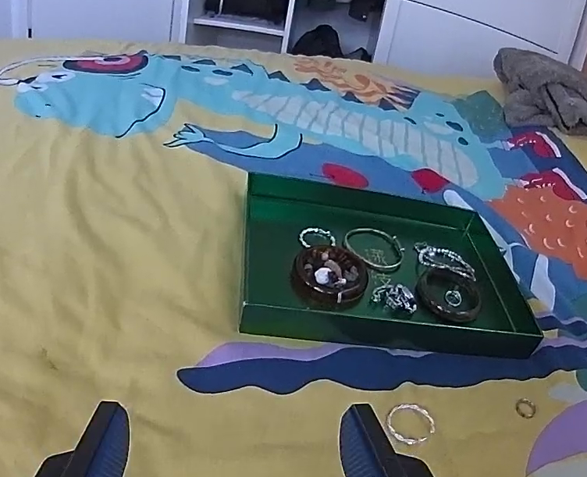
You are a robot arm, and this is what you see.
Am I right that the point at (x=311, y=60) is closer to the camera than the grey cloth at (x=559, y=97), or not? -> no
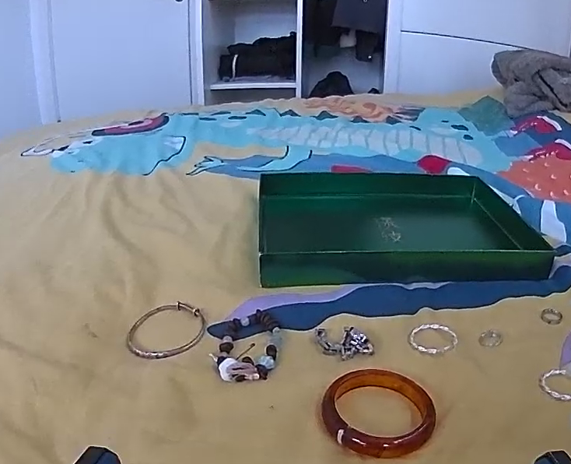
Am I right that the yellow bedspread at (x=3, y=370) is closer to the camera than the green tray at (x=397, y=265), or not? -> yes
